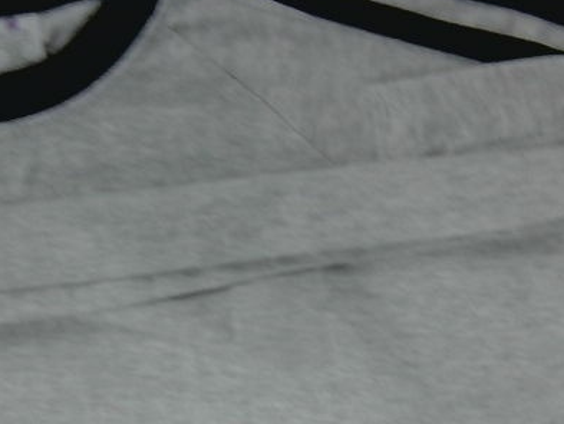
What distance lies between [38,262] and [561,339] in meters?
0.23

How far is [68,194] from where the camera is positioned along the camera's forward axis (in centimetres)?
29.8

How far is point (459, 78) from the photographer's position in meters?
0.27

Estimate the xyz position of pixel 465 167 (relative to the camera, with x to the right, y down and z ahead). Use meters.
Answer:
(0.076, -0.018, 0.273)

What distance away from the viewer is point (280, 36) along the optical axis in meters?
0.28

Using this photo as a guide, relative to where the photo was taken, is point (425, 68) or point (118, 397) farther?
point (118, 397)

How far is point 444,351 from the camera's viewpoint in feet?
0.93

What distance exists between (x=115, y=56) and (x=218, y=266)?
10.0cm

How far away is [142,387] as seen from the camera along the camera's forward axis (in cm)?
30.3

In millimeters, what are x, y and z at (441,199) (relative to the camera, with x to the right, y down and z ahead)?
(66, -5, 275)

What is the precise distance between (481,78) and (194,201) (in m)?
0.13

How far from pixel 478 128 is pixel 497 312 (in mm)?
78

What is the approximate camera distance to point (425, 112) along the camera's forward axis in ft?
0.89

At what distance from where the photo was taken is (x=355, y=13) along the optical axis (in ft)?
0.89

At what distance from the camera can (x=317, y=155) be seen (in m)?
0.28

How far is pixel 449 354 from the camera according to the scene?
28.3cm

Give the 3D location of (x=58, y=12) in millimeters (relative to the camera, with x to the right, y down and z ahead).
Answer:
(-95, -85, 287)

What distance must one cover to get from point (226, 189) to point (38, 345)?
115mm

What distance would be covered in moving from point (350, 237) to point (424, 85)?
7.0cm

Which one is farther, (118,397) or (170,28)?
(118,397)
